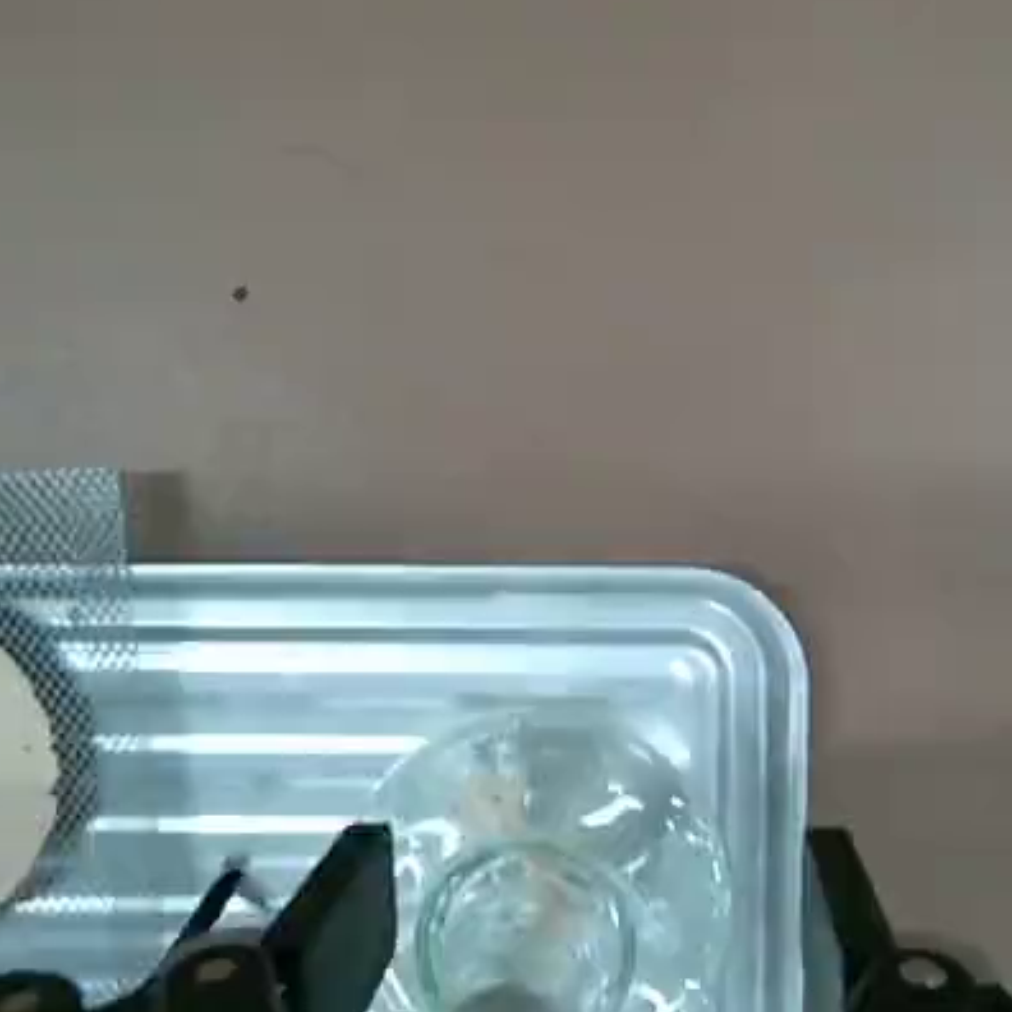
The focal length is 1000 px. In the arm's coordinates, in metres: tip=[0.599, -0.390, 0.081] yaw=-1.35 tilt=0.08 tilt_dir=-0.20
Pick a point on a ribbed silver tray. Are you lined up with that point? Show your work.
Ribbed silver tray: at (737, 683)
Going straight down, the gripper lands at: (612, 739)
Error right in the picture: about 0.030 m
Error up in the picture: about 0.013 m
Picture right, in the arm's axes = (cos(yaw), sin(yaw)) = (cos(-1.35), sin(-1.35)) = (0.219, -0.976)
Picture up, in the arm's axes = (-sin(yaw), cos(yaw)) = (0.976, 0.219)
Move = error right * picture right + error up * picture up = 0.030 * (0.219, -0.976) + 0.013 * (0.976, 0.219) = (0.019, -0.026) m
Goal = tip + move = (0.599, -0.390) + (0.019, -0.026) = (0.618, -0.416) m
Distance to move = sqrt(0.019^2 + (-0.026)^2) = 0.032 m
Lined up (within 0.02 m)? 0.032 >= 0.02, so no
